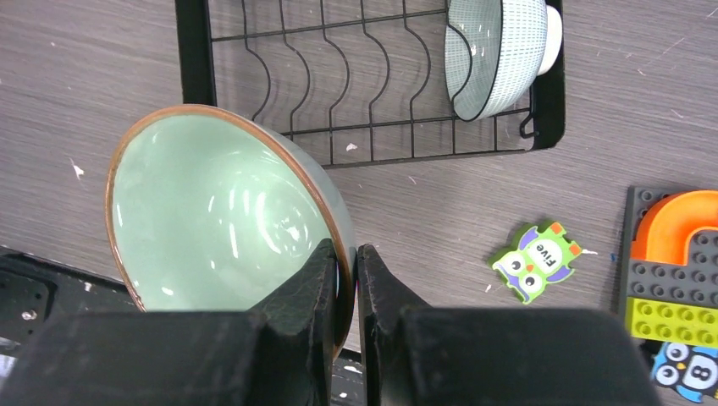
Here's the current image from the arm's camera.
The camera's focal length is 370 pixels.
What's the depth of the point at <642, 286> in this frame? Close to 30.8 centimeters.
Give me the depth of the point at <660, 118>. It's about 32.2 centimeters away.
Is it the point at <568, 114> or the point at <72, 354> that's farther from the camera? The point at <568, 114>.
The point at <559, 256> and the point at <499, 346>: which one is nearer to the camera? I'd say the point at <499, 346>.
